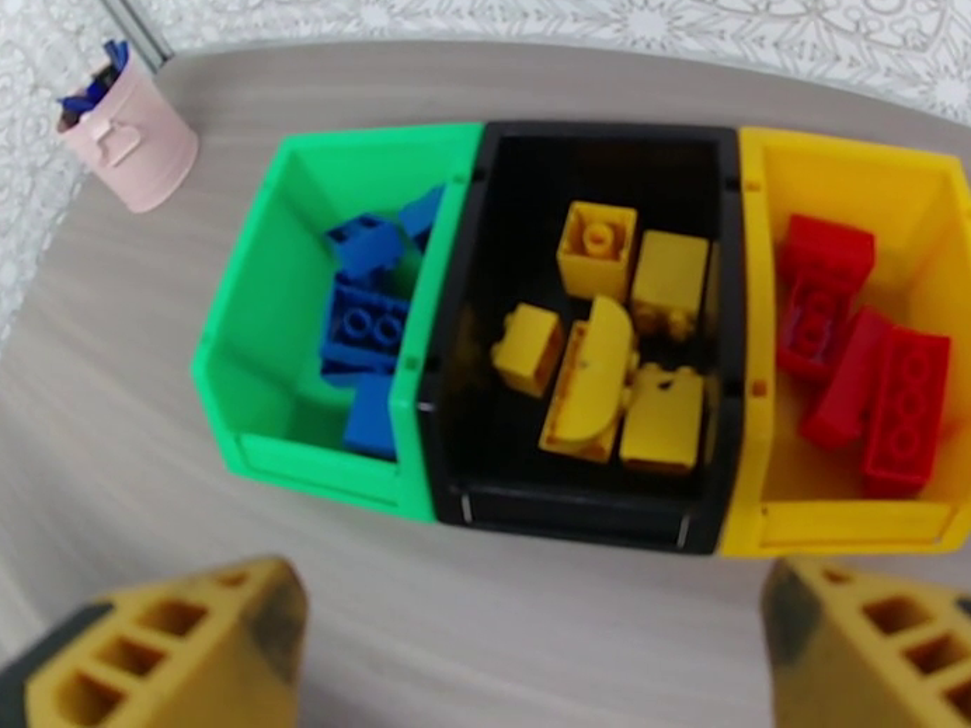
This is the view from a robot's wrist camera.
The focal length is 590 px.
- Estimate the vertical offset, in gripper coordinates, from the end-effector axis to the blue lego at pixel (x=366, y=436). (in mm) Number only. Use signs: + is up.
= -87
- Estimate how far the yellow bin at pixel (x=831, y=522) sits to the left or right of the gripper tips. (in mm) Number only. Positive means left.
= -114
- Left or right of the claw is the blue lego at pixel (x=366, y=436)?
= left
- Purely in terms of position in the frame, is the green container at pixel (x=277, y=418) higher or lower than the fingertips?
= higher
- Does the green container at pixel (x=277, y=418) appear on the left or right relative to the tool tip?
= left
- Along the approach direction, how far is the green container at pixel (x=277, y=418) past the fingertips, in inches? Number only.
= 7.2
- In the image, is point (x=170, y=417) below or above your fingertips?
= above
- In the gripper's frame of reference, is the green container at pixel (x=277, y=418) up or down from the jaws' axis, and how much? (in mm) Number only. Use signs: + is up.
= -109
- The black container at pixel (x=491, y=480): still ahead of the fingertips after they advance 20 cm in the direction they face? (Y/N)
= N
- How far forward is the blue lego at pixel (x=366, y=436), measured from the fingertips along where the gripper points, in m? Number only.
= 0.145
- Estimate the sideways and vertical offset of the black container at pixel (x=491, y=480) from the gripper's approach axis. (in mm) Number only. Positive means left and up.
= [22, -82]
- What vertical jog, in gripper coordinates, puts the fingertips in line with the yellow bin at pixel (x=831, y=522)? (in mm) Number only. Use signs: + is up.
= -83
